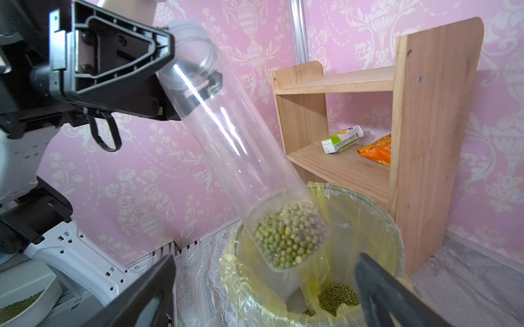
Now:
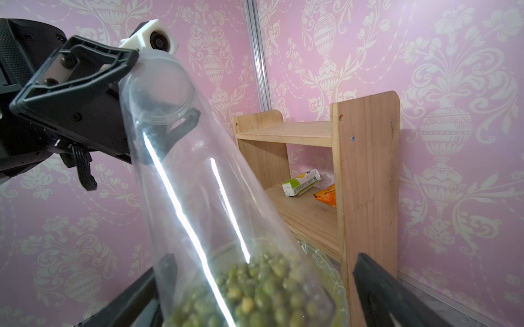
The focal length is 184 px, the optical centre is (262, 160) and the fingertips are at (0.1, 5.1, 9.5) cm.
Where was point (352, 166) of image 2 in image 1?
[414, 111]
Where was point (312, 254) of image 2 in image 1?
[361, 201]
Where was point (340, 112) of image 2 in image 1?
[409, 46]
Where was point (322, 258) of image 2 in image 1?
[373, 204]
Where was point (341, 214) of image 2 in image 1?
[395, 164]
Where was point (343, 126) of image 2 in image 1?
[410, 64]
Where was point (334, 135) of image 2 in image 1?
[398, 76]
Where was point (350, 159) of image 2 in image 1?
[413, 103]
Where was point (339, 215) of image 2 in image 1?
[393, 165]
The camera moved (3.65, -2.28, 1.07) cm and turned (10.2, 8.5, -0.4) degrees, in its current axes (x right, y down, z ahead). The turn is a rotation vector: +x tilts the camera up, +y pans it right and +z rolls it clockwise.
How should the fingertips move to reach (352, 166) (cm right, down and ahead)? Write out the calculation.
Match in image 1: (414, 111)
Lens distortion: small
With the camera's turn undone = (414, 111) rotated by (-10.2, -8.5, 0.4) degrees = (370, 149)
Shift in x = 370 - 352 = 18 px
Pixels from centre = 370 - 262 = 108 px
Depth = (focal length * move right - pixels from centre * move ahead) / shift = (184 * 3.65 - 108 * 1.07) / 18 = (671.6 - 115.56) / 18 = 556.04 / 18 = 30.9 cm
Right of the camera = (x - centre x) * depth / focal length = (352 - 262) * 30.9 / 184 = 15.1 cm
Down from the camera = (y - centre y) * depth / focal length = (166 - 160) * 30.9 / 184 = 1.0 cm
Offset = (right, down, depth) - fingertips = (15.1, 1.0, 30.9) - (0.1, 5.1, 9.5) = (15.0, -4.1, 21.4) cm
Between the fingers? no
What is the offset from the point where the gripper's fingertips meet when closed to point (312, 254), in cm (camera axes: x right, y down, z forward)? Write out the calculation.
Match in image 1: (361, 201)
Lens distortion: small
With the camera's turn undone = (361, 201) rotated by (-10.2, -8.5, 0.4) degrees = (332, 234)
Shift in x = 332 - 312 = 20 px
Pixels from centre = 332 - 262 = 70 px
Depth = (focal length * move right - pixels from centre * move ahead) / shift = (184 * 3.65 - 70 * 1.07) / 20 = (671.6 - 74.9) / 20 = 596.7 / 20 = 29.8 cm
Right of the camera ~ 8.2 cm
Down from the camera ~ 14.3 cm
Offset = (right, down, depth) - fingertips = (8.2, 14.3, 29.8) - (0.1, 5.1, 9.5) = (8.1, 9.2, 20.3) cm
Between the fingers? no
